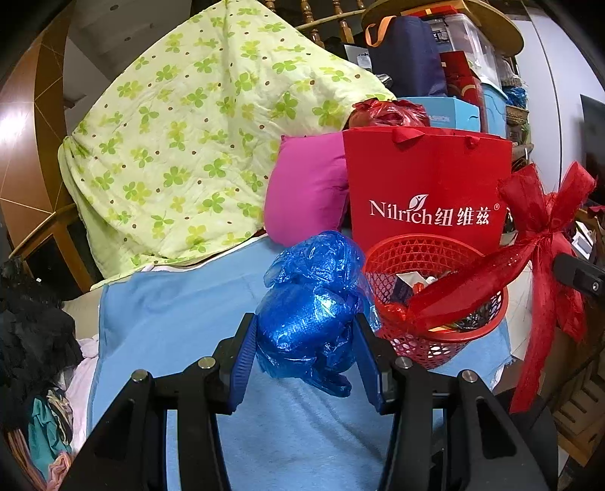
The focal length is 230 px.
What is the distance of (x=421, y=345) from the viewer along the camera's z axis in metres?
0.244

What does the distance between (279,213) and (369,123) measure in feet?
1.154

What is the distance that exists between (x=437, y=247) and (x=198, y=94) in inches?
42.55

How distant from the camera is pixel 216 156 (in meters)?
0.903

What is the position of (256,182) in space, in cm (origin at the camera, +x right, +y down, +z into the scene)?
(-18.3, -32.6, 93.5)

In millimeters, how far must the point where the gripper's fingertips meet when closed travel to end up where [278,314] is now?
31

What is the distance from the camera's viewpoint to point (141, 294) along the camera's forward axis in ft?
1.904

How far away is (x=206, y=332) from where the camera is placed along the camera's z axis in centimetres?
46.0

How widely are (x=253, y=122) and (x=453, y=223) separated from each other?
2.455ft

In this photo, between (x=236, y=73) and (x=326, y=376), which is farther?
(x=236, y=73)

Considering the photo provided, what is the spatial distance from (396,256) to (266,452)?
1.239 ft

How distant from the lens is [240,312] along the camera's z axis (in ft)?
1.635

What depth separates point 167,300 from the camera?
597 millimetres

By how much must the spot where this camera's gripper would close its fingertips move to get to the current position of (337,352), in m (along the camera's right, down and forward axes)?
(0.019, 0.012, -0.024)

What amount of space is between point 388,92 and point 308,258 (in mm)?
742

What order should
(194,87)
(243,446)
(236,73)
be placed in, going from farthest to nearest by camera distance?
(194,87), (236,73), (243,446)

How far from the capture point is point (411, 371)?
66 millimetres

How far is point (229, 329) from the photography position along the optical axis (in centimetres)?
45.5

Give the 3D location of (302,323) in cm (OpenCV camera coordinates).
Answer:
(0.1, 2.8, 9.8)

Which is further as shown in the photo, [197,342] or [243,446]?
[197,342]

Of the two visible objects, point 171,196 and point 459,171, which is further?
point 171,196

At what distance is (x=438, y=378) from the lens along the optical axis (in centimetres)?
6.4

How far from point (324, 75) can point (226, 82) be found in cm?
49.4

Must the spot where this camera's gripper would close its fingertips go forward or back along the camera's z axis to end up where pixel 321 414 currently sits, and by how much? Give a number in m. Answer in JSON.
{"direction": "forward", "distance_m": 0.140}

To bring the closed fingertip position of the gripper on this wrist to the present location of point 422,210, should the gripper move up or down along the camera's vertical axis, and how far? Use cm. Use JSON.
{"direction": "up", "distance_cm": 11.8}

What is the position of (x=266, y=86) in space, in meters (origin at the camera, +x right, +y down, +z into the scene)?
(-0.116, -0.611, 0.645)

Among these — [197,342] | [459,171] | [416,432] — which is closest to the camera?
[416,432]
